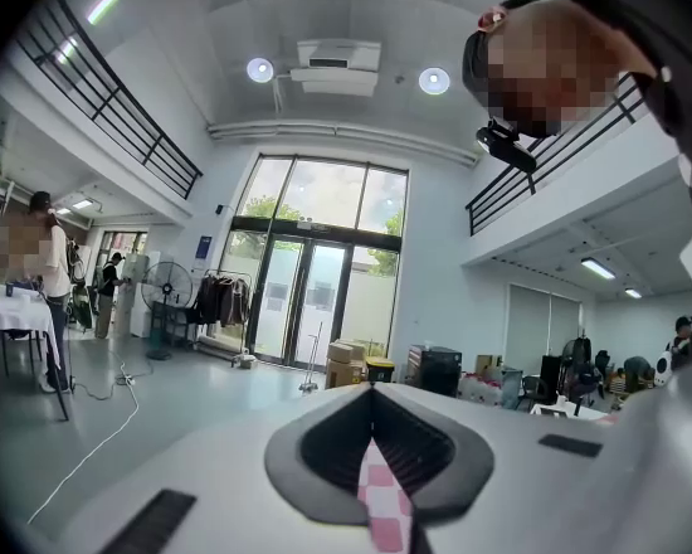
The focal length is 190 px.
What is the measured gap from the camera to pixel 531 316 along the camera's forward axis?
288.6 centimetres

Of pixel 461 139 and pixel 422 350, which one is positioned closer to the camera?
pixel 422 350

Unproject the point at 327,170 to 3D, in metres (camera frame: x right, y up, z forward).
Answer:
(-0.428, 2.316, 3.888)

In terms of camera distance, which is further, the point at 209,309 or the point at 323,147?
the point at 323,147

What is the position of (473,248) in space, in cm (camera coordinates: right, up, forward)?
(212.1, 51.0, 275.4)

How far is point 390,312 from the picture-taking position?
3.240 m

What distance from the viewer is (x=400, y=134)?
10.467ft

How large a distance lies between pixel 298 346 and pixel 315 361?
39.1cm

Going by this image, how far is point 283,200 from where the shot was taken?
12.393ft

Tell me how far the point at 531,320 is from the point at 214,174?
25.407 feet

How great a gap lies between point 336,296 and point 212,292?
2182 millimetres

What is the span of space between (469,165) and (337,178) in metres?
2.895

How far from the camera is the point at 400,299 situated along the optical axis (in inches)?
119.00

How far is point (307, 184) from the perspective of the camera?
3835mm

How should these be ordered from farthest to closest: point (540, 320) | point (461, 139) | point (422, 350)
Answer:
1. point (461, 139)
2. point (540, 320)
3. point (422, 350)

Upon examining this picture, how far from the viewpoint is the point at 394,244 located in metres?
3.426

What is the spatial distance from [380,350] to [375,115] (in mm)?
4991

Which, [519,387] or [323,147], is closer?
[519,387]

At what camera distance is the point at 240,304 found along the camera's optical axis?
10.029 feet

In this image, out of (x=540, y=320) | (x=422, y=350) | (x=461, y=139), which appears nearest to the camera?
(x=422, y=350)

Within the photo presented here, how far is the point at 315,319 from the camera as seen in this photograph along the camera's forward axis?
3270 millimetres

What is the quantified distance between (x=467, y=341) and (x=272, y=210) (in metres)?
4.526

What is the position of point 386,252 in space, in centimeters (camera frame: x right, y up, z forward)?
(75.6, 46.5, 346.5)
